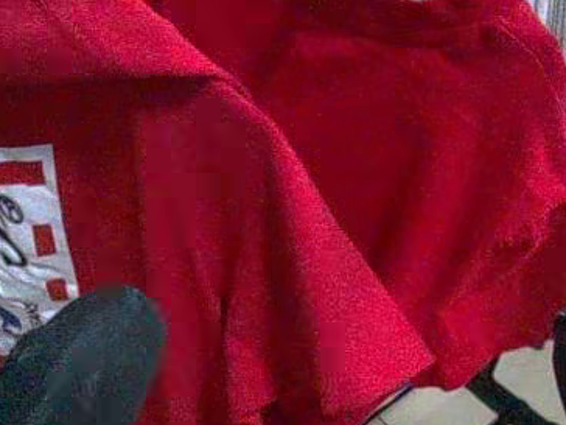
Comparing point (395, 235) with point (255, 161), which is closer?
point (255, 161)

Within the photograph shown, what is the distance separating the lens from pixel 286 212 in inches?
9.63

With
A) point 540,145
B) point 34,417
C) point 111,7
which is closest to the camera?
point 34,417

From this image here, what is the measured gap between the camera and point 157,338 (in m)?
0.098

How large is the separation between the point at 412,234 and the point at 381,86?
0.082 metres

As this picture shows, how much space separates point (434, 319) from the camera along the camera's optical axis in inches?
14.30

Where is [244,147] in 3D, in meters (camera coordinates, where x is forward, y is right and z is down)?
(0.245, -0.015, -0.024)

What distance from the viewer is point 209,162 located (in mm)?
254

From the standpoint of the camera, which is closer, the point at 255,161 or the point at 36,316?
the point at 255,161

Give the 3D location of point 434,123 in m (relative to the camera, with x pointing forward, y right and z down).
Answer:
(0.334, 0.079, -0.046)

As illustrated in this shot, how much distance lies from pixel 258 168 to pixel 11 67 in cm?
9.4

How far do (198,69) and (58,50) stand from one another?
4.6 centimetres

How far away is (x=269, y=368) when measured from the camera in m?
0.280

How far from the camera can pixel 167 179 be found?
0.864 feet

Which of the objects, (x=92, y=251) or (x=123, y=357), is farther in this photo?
(x=92, y=251)

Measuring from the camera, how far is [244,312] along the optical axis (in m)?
0.274

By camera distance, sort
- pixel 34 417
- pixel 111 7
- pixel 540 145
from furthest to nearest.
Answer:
pixel 540 145, pixel 111 7, pixel 34 417

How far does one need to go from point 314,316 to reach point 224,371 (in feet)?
0.214

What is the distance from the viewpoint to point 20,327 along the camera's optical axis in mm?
378

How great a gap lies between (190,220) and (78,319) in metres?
0.191

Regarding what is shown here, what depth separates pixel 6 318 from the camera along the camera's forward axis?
14.74 inches

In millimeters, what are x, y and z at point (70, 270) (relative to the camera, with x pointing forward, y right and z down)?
(331, -111, 31)

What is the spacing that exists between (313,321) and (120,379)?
0.558ft
